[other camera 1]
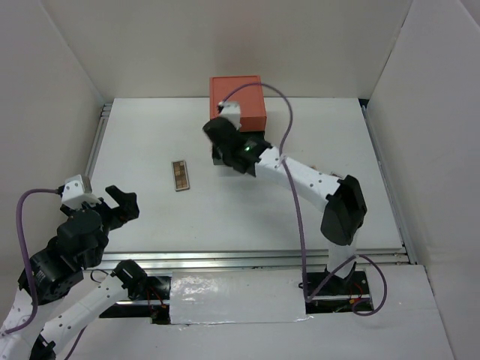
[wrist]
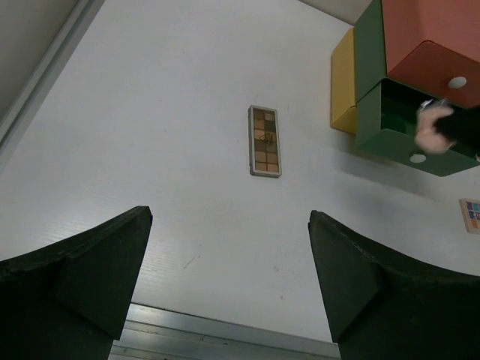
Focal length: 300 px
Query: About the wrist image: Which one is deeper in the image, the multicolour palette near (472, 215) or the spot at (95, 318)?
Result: the multicolour palette near (472, 215)
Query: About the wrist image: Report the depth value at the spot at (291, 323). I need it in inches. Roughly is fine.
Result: 16 inches
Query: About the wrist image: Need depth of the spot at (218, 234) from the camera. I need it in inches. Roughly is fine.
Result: 17 inches
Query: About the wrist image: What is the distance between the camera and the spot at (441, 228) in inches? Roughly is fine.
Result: 22 inches
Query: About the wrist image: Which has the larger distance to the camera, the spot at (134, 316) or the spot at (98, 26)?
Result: the spot at (98, 26)
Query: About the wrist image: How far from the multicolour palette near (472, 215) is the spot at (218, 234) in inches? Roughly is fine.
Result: 21 inches
